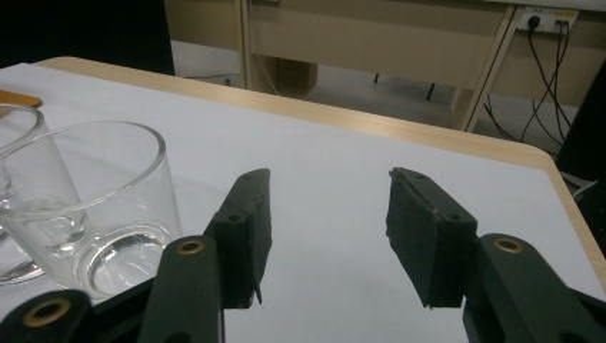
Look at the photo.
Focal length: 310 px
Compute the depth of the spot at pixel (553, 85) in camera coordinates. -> Around 126.2 centimeters.
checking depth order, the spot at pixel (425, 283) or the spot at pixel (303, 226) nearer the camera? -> The spot at pixel (425, 283).
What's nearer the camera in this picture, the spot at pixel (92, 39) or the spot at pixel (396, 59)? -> The spot at pixel (92, 39).
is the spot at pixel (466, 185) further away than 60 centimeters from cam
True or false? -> False.
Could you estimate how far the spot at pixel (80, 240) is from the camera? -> Around 12.3 centimeters.
